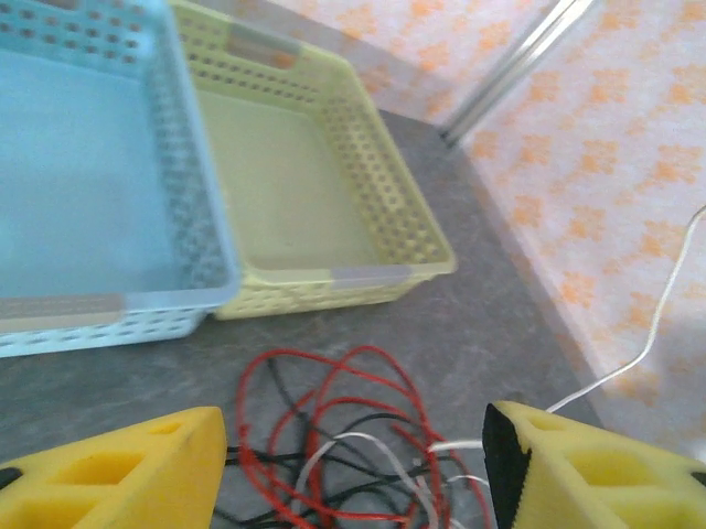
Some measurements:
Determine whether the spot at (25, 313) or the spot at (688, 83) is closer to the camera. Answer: the spot at (25, 313)
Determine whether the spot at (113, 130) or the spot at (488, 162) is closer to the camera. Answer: the spot at (113, 130)
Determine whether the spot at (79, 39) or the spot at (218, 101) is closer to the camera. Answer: the spot at (79, 39)
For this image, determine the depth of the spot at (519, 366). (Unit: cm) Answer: 50.2 cm
